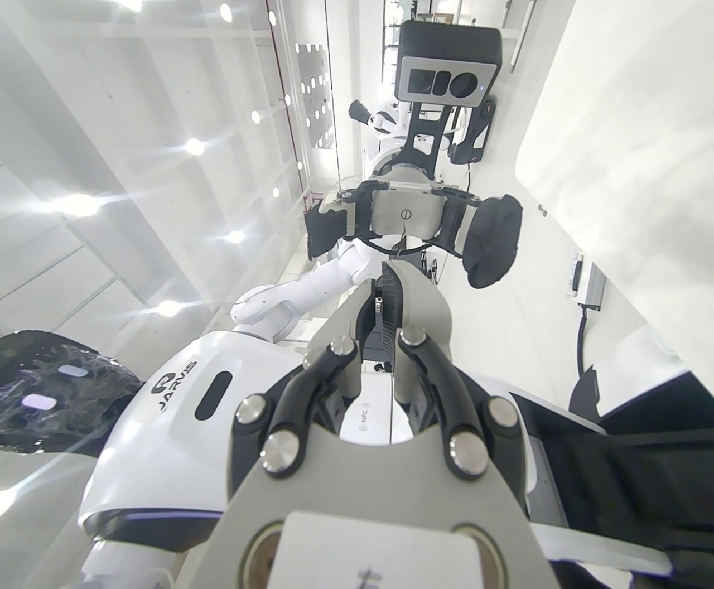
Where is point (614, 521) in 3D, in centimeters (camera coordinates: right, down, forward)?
(44.4, 46.2, 46.3)

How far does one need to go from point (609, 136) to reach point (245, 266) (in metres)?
6.392

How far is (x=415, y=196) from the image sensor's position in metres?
0.208

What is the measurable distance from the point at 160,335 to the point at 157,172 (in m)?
2.760

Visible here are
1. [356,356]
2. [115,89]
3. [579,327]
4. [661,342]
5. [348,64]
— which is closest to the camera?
[356,356]

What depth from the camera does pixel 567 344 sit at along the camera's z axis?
1297 mm

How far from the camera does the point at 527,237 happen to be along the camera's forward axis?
1.768m

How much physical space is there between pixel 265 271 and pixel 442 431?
6949mm

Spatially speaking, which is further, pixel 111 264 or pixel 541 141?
pixel 111 264

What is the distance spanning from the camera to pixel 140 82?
3.604m

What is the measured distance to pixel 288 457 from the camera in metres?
0.055

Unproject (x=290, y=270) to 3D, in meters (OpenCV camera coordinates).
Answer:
(-2.391, -0.128, 6.793)

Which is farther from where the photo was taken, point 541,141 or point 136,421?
point 541,141

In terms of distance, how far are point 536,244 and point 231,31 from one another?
264.15 inches

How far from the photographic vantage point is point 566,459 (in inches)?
22.03

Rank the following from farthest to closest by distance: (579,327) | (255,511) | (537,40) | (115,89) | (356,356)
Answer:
1. (115,89)
2. (537,40)
3. (579,327)
4. (356,356)
5. (255,511)

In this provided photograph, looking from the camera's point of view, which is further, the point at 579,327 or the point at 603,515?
the point at 579,327

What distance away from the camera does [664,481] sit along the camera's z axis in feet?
1.514

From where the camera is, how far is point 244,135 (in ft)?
17.516

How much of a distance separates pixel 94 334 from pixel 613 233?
5.666m

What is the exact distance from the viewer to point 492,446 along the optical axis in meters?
0.064

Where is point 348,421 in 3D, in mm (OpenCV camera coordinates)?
(-43, 214, 363)
